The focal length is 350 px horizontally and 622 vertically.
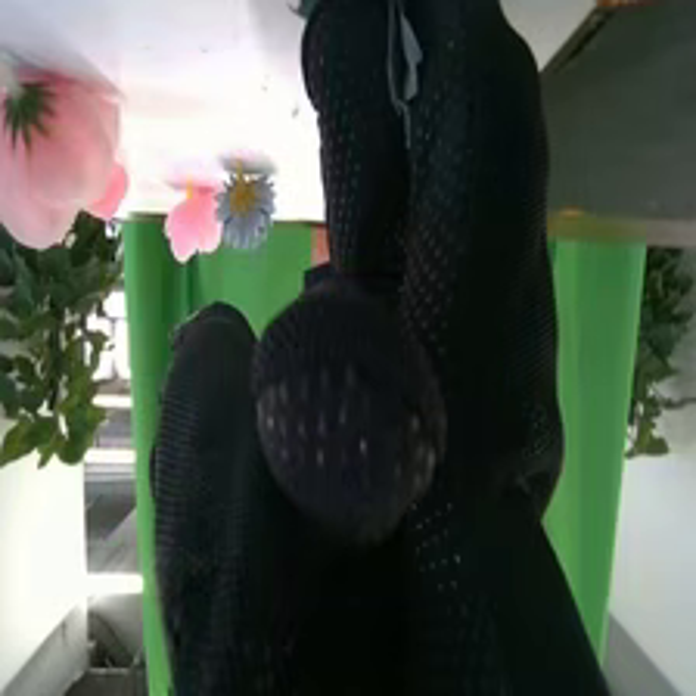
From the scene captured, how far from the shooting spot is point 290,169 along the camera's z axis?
0.662ft

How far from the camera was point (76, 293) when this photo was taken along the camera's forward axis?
8.188ft

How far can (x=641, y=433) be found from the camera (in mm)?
2252

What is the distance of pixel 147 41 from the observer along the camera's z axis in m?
0.105

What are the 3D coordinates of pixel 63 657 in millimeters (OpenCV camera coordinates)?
(-2330, 1418, 2822)

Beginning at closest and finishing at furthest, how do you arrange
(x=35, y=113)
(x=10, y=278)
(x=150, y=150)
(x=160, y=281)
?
(x=35, y=113), (x=150, y=150), (x=160, y=281), (x=10, y=278)

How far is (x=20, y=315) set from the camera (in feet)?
7.618

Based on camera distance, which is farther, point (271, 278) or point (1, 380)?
point (1, 380)

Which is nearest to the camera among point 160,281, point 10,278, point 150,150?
point 150,150

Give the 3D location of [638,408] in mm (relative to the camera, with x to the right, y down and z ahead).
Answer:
(1846, 226, 2237)

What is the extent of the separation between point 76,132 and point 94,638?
392.3 centimetres

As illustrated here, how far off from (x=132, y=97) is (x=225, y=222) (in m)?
0.069

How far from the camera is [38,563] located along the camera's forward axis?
8.925 feet

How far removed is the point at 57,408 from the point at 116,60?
3.227 m

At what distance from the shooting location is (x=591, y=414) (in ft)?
4.583

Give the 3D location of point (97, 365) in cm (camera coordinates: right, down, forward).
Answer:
(-199.4, 8.4, 273.8)

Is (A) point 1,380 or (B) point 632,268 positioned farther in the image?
(A) point 1,380

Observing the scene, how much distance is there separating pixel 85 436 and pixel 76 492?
28.55 inches

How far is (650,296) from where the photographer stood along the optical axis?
2.122m

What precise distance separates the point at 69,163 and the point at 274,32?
0.085 metres

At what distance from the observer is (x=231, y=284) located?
136.9 centimetres

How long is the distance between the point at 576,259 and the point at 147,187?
1.519 m

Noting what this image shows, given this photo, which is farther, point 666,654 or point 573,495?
point 666,654
